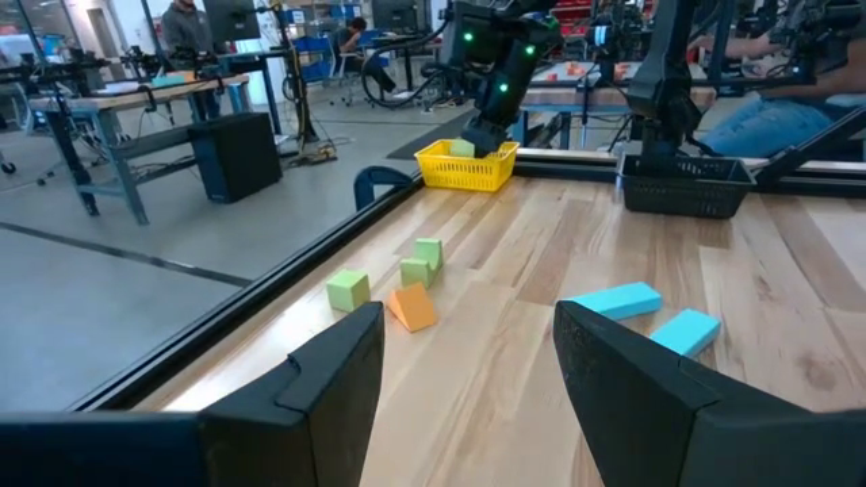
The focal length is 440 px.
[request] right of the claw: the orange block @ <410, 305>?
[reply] nope
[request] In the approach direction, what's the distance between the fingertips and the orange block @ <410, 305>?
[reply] Around 10in forward.
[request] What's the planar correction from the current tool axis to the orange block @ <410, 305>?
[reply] It's 1in left and 5in down in the gripper's frame.
